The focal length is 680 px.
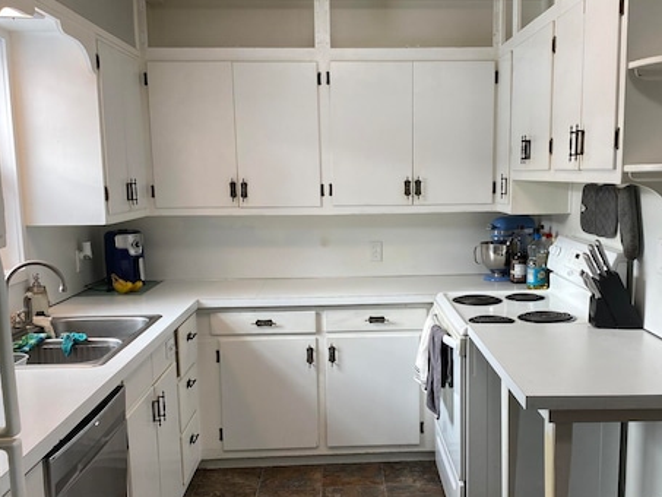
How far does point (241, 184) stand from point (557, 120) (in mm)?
1679

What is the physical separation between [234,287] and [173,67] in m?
1.16

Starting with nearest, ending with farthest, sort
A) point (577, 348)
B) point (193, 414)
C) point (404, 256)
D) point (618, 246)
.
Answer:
point (577, 348), point (618, 246), point (193, 414), point (404, 256)

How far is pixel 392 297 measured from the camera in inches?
133

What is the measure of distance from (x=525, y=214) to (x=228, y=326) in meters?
1.60

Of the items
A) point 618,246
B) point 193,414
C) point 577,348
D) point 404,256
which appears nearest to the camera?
point 577,348

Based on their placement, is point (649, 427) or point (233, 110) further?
point (233, 110)

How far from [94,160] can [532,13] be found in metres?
2.15

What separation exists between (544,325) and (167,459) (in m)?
1.62

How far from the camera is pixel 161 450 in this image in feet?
8.94

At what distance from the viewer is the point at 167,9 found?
12.4 ft

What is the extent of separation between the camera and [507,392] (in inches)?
97.2

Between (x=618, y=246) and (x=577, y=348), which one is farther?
(x=618, y=246)

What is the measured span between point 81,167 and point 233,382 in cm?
123

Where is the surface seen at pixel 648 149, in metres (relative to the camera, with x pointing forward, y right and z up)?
(1.98, 0.95, 0.30)

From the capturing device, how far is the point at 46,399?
6.29 feet

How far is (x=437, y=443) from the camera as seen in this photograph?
10.8 feet

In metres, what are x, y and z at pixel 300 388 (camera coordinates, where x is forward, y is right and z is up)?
(3.41, -0.15, -0.70)

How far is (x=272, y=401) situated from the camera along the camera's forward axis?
3423mm

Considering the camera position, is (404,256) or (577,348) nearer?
(577,348)

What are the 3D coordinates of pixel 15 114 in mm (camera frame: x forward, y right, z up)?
(3013, -1324, 560)

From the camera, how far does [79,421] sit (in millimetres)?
1886

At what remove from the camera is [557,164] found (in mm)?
2669
